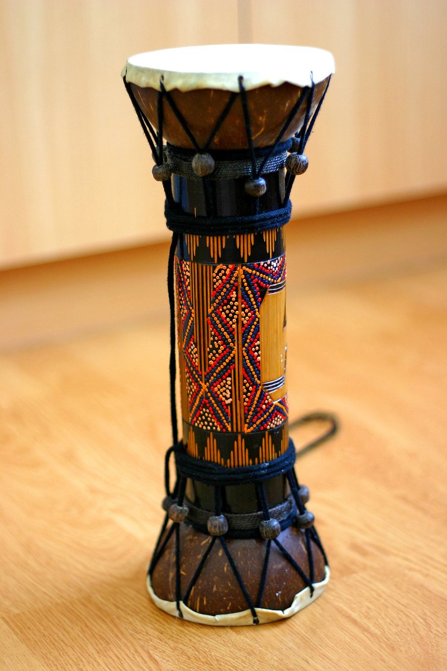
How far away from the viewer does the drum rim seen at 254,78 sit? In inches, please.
About 27.0 inches.

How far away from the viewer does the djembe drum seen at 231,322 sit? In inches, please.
About 29.3 inches.

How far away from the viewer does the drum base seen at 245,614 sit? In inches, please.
About 30.1 inches.

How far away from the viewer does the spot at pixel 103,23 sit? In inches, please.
About 43.8 inches.

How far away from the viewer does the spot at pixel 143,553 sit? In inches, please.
About 33.3 inches.

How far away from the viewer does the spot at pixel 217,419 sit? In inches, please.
About 30.1 inches.

